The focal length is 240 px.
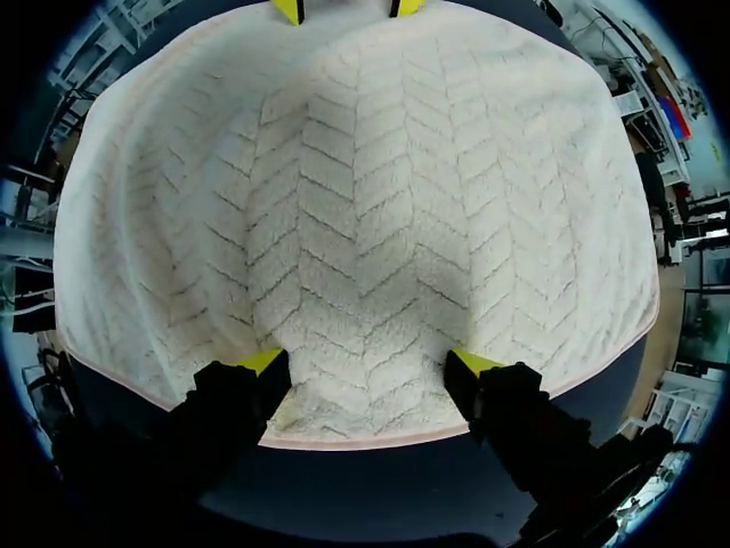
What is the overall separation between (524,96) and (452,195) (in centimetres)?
11.5

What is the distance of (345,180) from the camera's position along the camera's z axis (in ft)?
0.350

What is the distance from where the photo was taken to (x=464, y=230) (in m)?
0.107

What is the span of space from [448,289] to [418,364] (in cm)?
3.7

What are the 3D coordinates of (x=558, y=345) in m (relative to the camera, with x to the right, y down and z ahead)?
(0.110, 0.043, 0.104)

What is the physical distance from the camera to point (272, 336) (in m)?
0.100

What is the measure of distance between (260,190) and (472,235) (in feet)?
0.345

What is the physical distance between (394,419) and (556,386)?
0.103 metres

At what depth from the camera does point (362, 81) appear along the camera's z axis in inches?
4.37

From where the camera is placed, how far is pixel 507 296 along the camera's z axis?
4.14 inches

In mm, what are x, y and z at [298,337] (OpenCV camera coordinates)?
(-32, 29, 100)

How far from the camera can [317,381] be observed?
99mm

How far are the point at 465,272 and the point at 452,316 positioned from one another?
21mm

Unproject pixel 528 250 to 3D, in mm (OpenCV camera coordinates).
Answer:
(84, -11, 108)

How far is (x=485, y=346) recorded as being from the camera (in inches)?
4.05

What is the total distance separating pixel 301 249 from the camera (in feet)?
0.338

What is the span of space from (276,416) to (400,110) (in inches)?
6.78

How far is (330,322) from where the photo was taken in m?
0.101
